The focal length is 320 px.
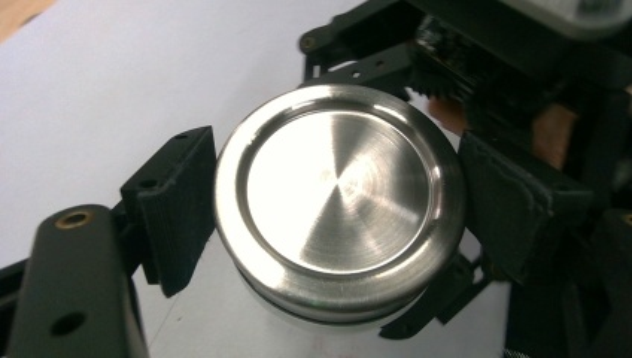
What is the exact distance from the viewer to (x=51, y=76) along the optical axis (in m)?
0.306

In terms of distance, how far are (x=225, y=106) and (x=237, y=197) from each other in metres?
0.223

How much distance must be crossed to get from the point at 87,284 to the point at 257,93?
0.841 ft

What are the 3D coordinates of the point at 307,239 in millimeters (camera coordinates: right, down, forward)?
(-2, 15, 80)

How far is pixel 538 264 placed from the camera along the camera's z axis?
7.5 centimetres

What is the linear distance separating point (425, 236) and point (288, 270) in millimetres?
35

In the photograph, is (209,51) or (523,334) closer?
(523,334)

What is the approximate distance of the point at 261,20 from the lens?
0.341m

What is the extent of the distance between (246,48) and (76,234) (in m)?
0.293

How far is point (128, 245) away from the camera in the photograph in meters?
0.072

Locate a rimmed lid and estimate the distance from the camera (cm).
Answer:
[339, 197], 8.5 cm

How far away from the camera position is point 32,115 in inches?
11.14

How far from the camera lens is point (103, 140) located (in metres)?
0.269

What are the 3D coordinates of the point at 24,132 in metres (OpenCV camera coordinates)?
(-0.250, -0.040, 0.275)

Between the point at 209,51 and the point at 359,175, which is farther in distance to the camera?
the point at 209,51

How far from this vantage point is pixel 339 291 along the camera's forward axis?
0.073m

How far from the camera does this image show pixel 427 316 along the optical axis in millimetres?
120

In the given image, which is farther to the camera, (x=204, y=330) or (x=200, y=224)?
(x=204, y=330)
